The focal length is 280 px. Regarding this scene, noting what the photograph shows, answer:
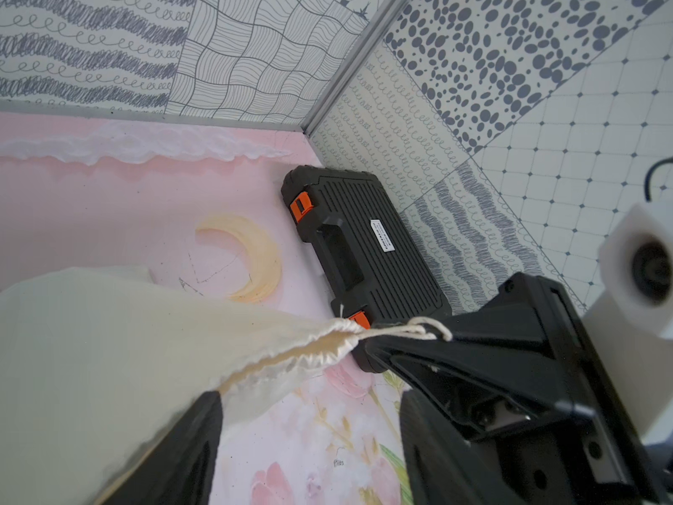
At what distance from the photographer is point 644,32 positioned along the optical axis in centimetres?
44.4

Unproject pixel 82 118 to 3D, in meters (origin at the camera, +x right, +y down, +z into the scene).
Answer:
(-0.367, -0.180, 0.370)

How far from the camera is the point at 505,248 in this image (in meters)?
0.61

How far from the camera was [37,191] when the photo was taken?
29.7 centimetres

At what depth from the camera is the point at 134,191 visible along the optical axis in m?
0.37

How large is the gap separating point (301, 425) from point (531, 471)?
0.984 ft

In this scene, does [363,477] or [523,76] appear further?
[523,76]

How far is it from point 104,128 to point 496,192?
0.70 metres

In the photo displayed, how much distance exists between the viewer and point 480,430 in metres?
0.16

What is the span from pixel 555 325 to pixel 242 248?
399 mm

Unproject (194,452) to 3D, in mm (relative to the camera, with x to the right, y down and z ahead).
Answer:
(-38, 50, 73)

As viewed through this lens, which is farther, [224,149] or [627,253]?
[224,149]

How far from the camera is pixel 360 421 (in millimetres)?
446

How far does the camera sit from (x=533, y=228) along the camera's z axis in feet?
1.89

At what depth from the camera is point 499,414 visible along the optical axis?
0.15m

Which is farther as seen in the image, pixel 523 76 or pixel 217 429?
pixel 523 76

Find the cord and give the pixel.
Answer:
(415, 335)

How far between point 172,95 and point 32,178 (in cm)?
25.6
